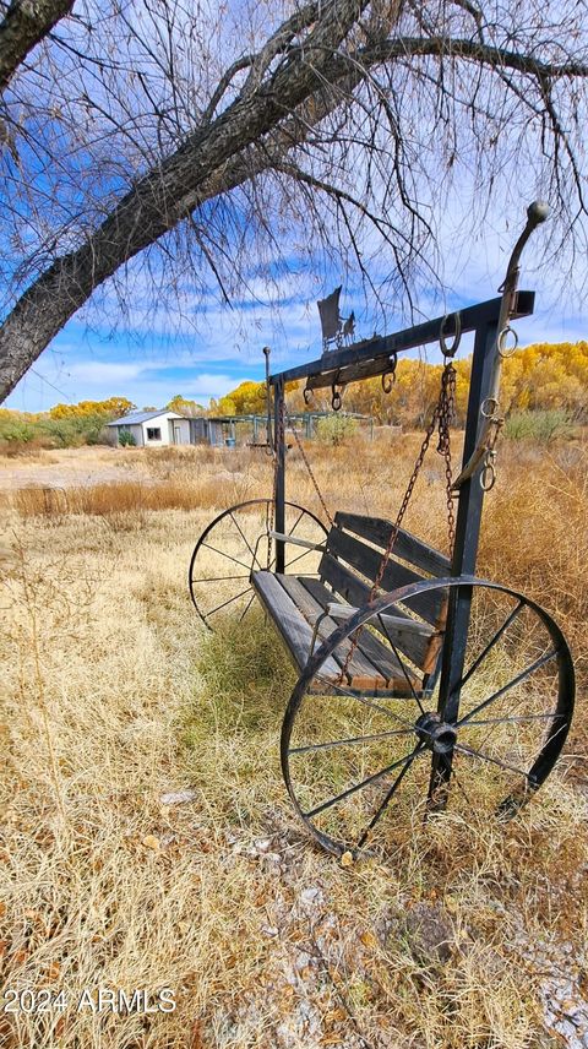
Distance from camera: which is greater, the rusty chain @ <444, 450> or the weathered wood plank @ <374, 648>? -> The weathered wood plank
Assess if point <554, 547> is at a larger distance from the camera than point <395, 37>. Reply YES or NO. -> YES
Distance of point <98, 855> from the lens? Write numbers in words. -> Five feet
